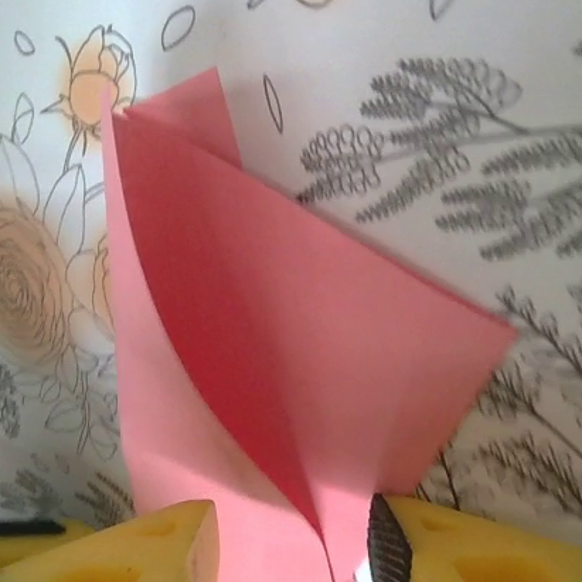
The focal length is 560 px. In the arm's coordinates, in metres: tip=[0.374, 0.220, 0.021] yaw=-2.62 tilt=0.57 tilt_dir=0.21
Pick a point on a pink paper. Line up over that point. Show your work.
Pink paper: at (298, 375)
Spot straight below the gripper: (317, 503)
Offset right in the picture ≈ -0.003 m
Offset up in the picture ≈ 0.025 m
Picture right, in the arm's axes = (cos(yaw), sin(yaw)) = (cos(-2.62), sin(-2.62)) = (-0.867, -0.498)
Picture up, in the arm's axes = (-sin(yaw), cos(yaw)) = (0.498, -0.867)
Move = offset right · picture right + offset up · picture up = -0.003 · (-0.867, -0.498) + 0.025 · (0.498, -0.867) = (0.015, -0.020) m
Target = tip + move = (0.374, 0.220) + (0.015, -0.020) = (0.389, 0.200) m
Distance to move = √(0.015² + (-0.020)²) = 0.025 m
Lined up before moving (within 0.02 m)? 0.025 ≥ 0.02, so no
